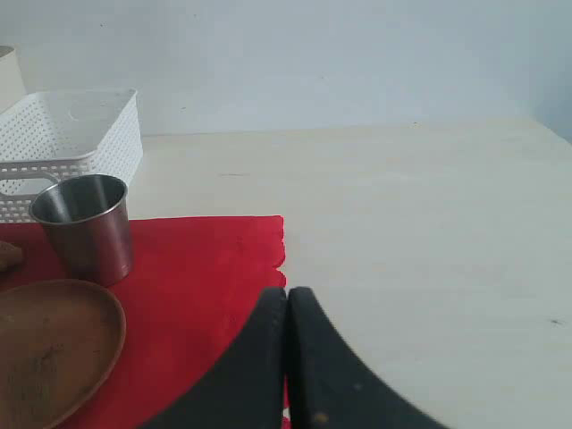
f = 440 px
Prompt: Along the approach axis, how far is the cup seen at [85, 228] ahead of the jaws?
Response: about 0.22 m

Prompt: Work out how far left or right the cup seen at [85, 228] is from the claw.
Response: 0.16 m left

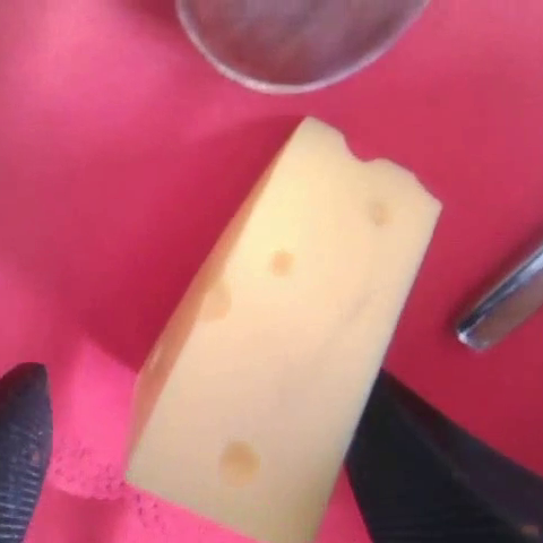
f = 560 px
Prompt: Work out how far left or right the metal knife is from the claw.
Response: 0.06 m right

